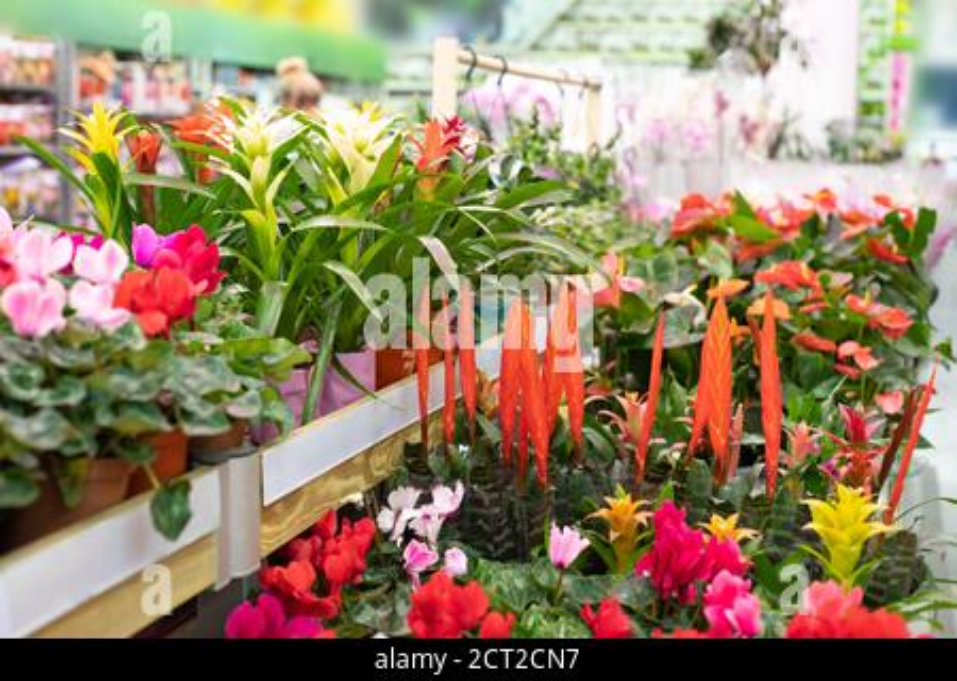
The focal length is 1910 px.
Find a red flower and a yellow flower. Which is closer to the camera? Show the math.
Red flower: pixel (843, 616), depth ≈ 173.7 cm
Yellow flower: pixel (845, 530), depth ≈ 200.0 cm
Comparison: 173.7 < 200.0
Answer: red flower
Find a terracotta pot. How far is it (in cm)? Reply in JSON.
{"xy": [162, 460], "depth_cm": 171.6}
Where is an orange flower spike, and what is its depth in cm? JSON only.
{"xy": [770, 392], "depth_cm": 211.8}
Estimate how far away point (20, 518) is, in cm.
162.6
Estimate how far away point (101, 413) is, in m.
1.609
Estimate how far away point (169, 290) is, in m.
1.703
